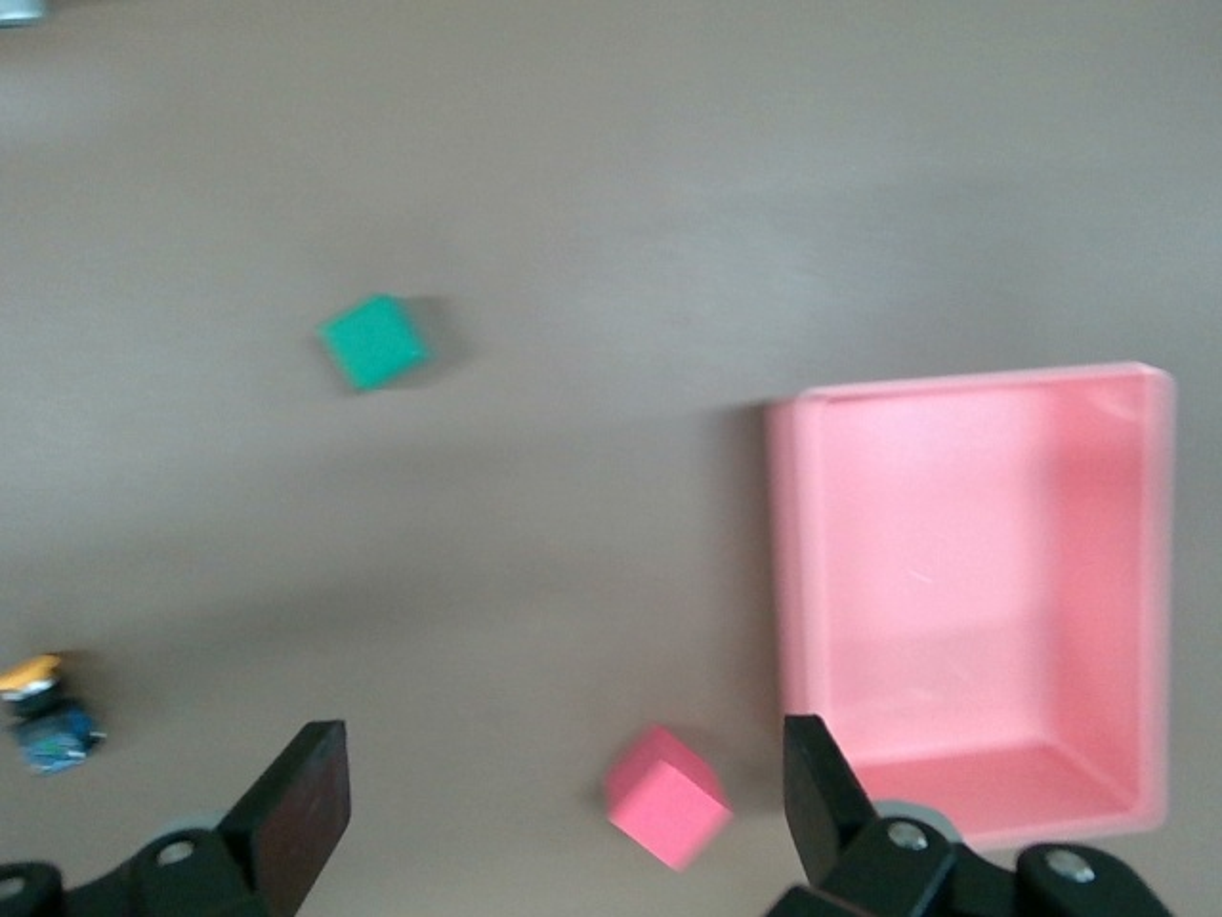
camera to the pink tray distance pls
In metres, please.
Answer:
roughly 0.564 m
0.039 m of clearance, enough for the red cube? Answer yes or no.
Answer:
no
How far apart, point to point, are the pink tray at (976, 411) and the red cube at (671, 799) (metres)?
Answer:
roughly 0.369 m
